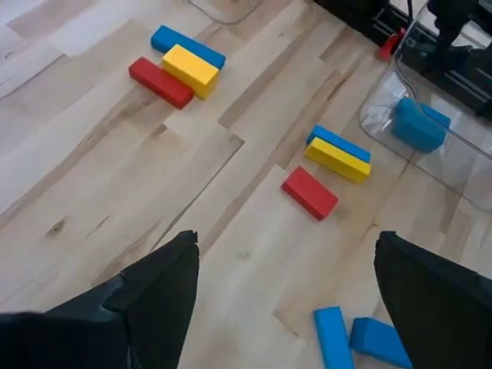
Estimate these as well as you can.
Looking at the gripper, you'd find the blue block at (x=165, y=39) off to the left in this shot.
To get to the spot where the blue block at (x=165, y=39) is, the red block at (x=149, y=75) should go, by the camera's axes, 0.5 in right, 2.1 in up and 0.9 in forward.
The sideways direction that takes the gripper away from the yellow block at (x=197, y=73) is right.
